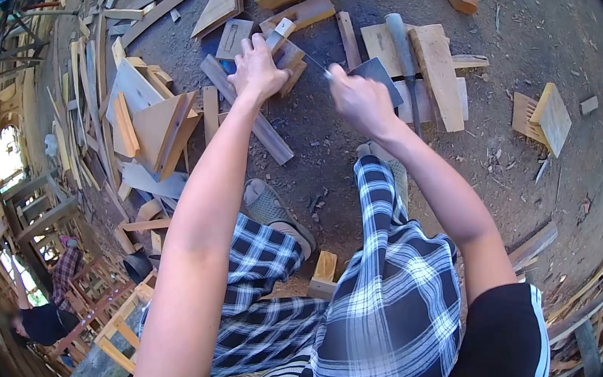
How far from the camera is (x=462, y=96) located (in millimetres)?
328

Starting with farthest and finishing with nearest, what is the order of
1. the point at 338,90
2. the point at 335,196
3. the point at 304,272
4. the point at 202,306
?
the point at 304,272, the point at 335,196, the point at 338,90, the point at 202,306

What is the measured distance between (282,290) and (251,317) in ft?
1.27

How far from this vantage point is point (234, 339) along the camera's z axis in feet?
0.95

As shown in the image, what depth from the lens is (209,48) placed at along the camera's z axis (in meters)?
0.45

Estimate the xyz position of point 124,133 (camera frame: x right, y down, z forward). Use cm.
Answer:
(-40.8, -12.5, 40.4)

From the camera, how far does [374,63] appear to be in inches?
13.90

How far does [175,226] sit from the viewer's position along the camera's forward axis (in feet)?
0.63

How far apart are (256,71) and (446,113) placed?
31.3cm

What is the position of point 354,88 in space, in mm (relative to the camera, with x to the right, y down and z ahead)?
(76, -144, 303)

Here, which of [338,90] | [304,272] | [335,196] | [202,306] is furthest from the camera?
[304,272]

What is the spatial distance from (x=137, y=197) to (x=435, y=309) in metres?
0.98

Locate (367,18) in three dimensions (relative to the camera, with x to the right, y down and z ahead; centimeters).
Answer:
(13.2, -33.4, 35.0)

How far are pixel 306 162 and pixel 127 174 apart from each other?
65.5cm

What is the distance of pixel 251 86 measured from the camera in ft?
0.96

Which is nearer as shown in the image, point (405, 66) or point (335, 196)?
point (405, 66)

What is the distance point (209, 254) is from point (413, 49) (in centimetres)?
43.7

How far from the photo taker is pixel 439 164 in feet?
0.89

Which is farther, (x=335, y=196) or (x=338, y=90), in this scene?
(x=335, y=196)

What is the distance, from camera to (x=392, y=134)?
29.1 centimetres

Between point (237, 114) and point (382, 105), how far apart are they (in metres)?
0.20

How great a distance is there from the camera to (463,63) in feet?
0.99
